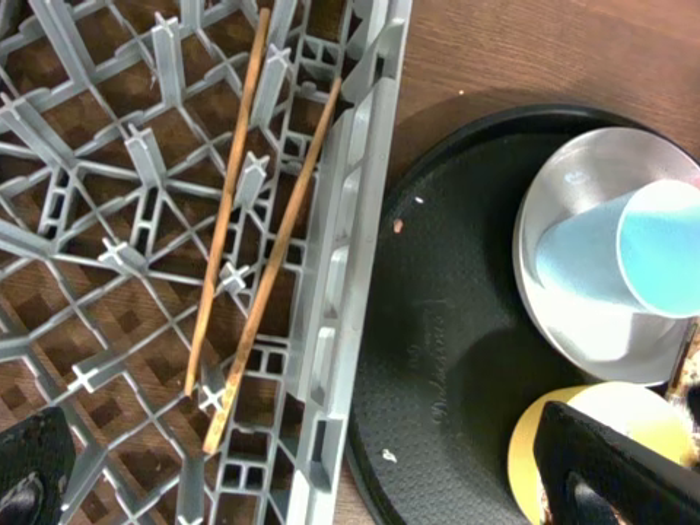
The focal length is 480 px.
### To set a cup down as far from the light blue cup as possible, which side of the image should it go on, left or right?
Left.

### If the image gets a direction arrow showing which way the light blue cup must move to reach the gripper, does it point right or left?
Left.

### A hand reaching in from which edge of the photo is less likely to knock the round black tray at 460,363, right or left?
Left.

